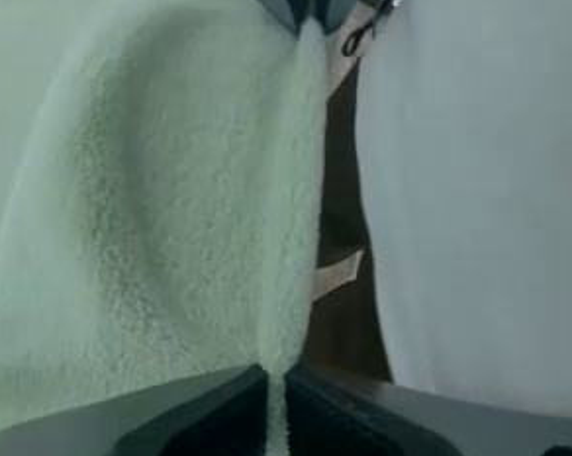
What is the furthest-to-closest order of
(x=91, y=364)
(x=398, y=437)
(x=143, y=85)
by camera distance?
(x=143, y=85), (x=91, y=364), (x=398, y=437)

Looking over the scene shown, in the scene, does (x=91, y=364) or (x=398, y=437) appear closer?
(x=398, y=437)

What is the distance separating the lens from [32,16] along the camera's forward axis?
0.12m

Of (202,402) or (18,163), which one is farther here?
(18,163)

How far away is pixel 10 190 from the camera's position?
0.354ft

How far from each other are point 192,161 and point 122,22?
0.294 ft

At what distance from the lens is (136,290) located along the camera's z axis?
0.11 metres

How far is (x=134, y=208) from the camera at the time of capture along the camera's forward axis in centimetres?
11.4

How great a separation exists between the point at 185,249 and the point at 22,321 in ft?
0.27

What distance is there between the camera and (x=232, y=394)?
3.24 inches

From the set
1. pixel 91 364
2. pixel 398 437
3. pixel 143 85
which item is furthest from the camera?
pixel 143 85

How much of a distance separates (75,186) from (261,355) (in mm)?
105

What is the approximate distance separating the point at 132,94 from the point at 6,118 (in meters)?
0.07

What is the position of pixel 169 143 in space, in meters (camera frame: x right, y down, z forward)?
(-0.052, -0.038, 0.124)

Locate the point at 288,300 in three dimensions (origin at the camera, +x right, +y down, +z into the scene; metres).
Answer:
(0.001, 0.029, 0.116)

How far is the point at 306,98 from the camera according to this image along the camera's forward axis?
0.14 m

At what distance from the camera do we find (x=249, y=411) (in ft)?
0.29

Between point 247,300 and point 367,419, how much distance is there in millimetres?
67

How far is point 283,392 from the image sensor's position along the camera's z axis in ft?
0.33

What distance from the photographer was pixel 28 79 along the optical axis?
11.5cm

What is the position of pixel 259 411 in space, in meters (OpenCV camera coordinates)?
(-0.009, 0.066, 0.096)

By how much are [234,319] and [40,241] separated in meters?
0.09

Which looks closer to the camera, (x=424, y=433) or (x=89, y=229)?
(x=424, y=433)
